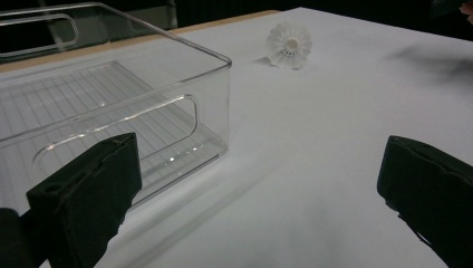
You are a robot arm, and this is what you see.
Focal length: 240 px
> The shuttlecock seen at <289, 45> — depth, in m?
~0.334m
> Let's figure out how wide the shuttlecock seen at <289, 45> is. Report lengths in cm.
~6.0cm
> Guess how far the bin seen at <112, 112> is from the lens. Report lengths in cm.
~11.6cm
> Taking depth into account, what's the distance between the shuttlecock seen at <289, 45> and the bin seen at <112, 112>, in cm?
~28.0cm
